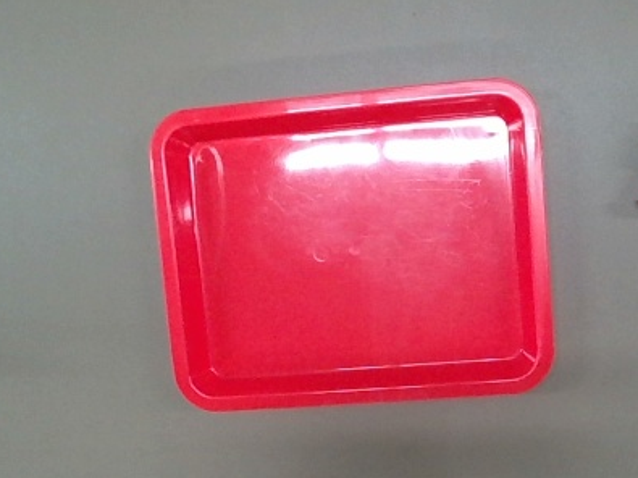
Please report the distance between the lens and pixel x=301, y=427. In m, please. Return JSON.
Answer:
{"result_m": 0.575}
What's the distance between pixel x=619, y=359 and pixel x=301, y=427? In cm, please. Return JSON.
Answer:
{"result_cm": 29.4}
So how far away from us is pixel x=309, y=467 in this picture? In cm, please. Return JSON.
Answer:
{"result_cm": 57.4}
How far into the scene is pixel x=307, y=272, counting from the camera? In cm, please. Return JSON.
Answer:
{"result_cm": 57.0}
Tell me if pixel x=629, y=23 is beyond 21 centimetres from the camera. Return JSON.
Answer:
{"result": true}
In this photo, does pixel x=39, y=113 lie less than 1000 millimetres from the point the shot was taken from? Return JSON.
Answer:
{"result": true}
